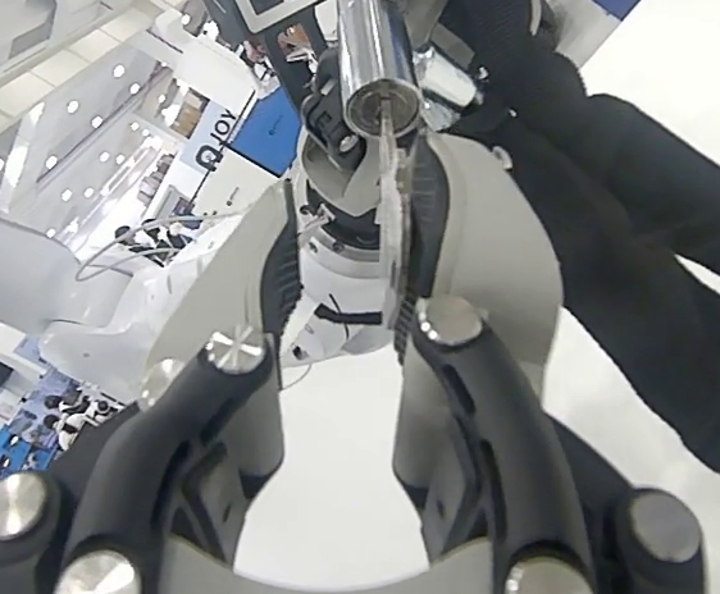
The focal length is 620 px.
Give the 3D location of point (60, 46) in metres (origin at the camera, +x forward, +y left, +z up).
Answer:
(5.056, 2.696, 2.255)

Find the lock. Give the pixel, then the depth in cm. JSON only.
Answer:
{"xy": [368, 54], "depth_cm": 13.4}

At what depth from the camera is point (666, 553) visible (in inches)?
2.84

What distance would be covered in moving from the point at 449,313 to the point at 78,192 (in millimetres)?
5923

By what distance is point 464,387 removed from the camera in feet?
0.270

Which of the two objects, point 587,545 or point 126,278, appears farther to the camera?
point 126,278

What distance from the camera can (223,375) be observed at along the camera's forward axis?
84mm

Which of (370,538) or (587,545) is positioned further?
(370,538)

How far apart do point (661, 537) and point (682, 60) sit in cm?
53.4

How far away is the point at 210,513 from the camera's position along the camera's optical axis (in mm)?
84

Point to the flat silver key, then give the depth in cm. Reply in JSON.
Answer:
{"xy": [395, 204], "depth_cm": 10.8}

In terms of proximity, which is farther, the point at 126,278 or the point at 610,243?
the point at 126,278

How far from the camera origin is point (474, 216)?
100 mm

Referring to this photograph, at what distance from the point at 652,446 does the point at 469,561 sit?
1.037ft

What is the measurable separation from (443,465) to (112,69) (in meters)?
5.861

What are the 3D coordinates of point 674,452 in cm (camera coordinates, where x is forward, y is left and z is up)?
(33.5, -15.7, -7.5)

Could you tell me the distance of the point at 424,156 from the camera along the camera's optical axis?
110mm

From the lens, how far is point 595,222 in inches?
6.61

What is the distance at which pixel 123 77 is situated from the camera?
5182 millimetres

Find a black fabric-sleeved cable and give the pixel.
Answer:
(564,142)
